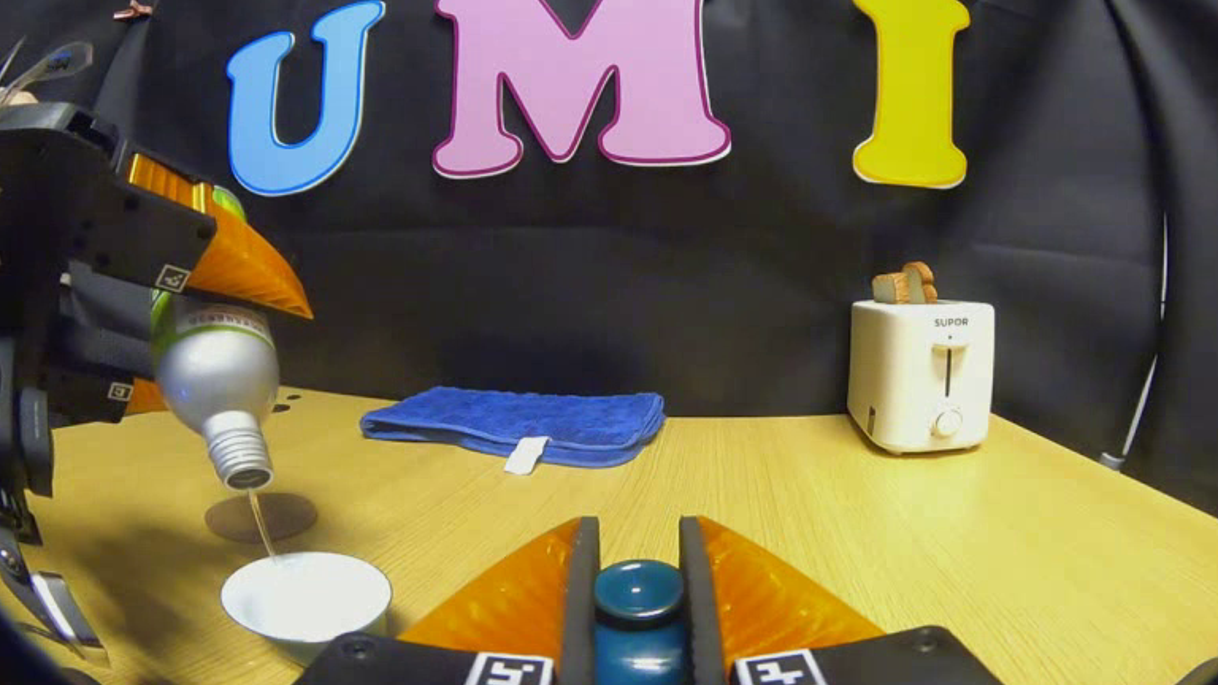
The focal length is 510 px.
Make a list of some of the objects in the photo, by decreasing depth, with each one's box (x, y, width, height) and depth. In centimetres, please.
- blue letter U: [227, 0, 157, 197]; 62.2 cm
- blue towel: [360, 387, 305, 81]; 55.0 cm
- white toaster: [847, 301, 147, 152]; 43.2 cm

